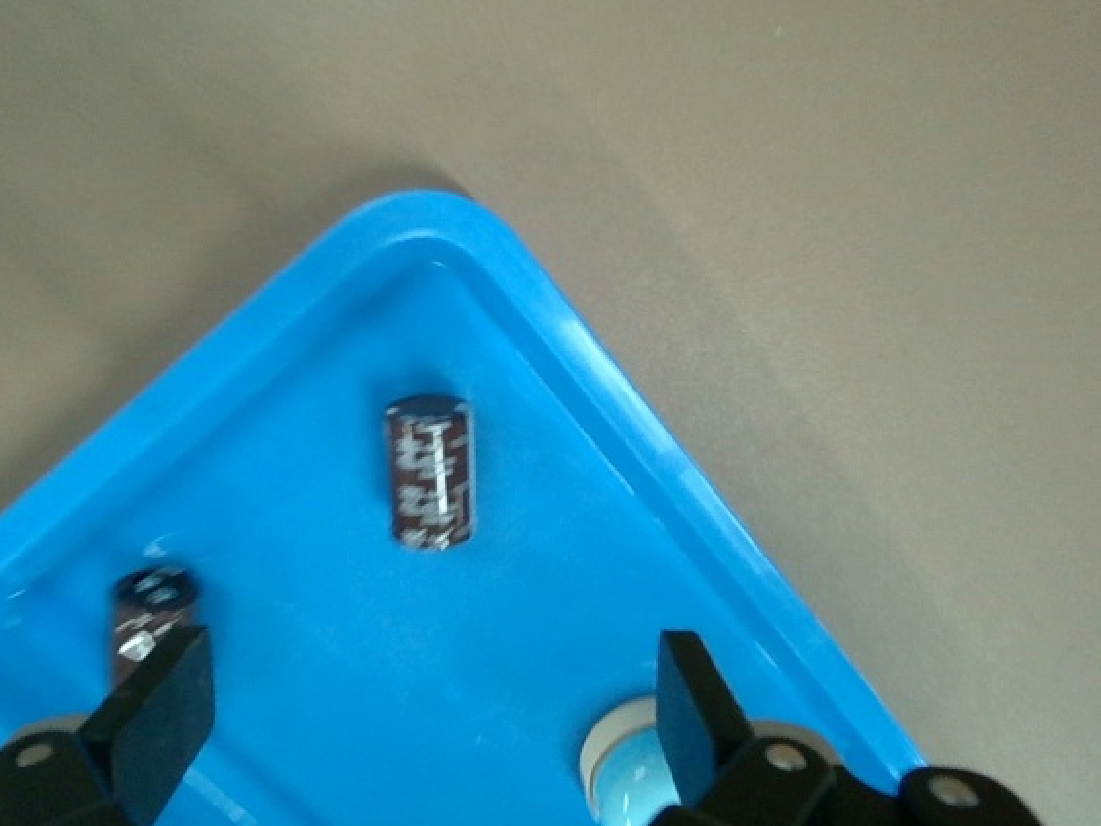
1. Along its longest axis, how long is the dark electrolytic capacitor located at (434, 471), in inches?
Approximately 2.1 inches.
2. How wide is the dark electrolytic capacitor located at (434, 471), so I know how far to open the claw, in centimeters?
Approximately 2.7 centimeters.
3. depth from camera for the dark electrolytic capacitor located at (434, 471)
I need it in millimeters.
Approximately 251 millimeters.
